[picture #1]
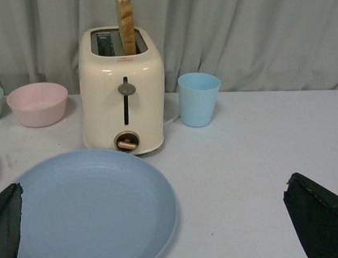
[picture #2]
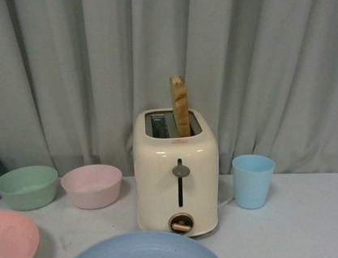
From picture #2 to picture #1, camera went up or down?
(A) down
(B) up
A
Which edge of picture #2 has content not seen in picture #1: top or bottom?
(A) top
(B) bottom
A
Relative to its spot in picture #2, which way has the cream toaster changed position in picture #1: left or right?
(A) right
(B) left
B
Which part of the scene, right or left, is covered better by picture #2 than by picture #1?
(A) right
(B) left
B
